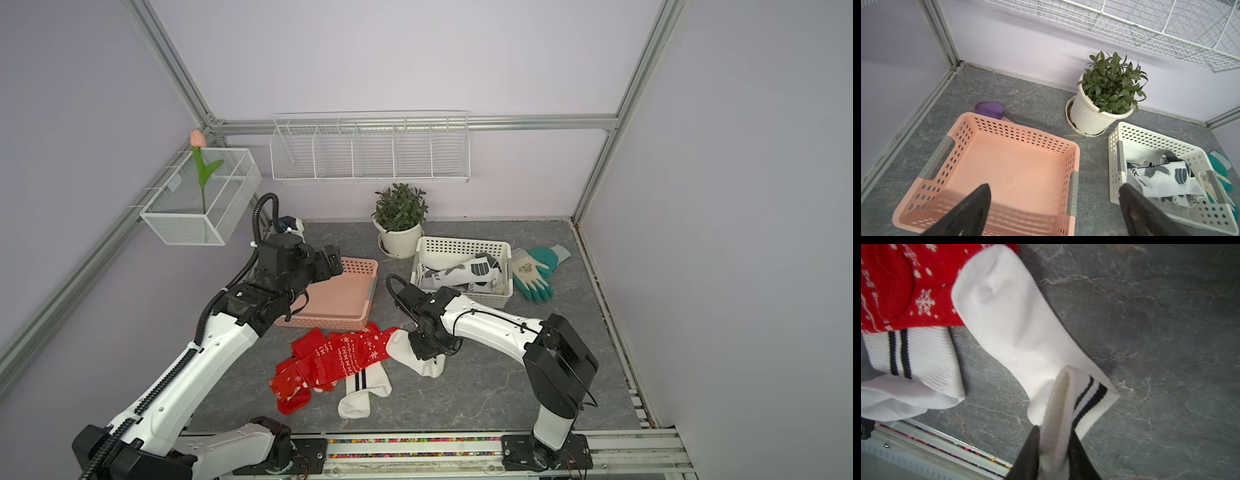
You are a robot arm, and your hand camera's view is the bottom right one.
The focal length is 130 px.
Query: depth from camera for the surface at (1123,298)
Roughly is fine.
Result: 5 inches
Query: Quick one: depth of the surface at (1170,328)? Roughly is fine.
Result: 5 inches
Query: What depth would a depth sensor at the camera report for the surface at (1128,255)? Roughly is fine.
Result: 4 inches
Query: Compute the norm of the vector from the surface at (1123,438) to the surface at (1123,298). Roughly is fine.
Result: 6 inches
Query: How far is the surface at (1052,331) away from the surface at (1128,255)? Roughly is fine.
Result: 3 inches
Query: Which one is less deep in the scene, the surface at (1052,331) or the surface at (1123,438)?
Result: the surface at (1052,331)
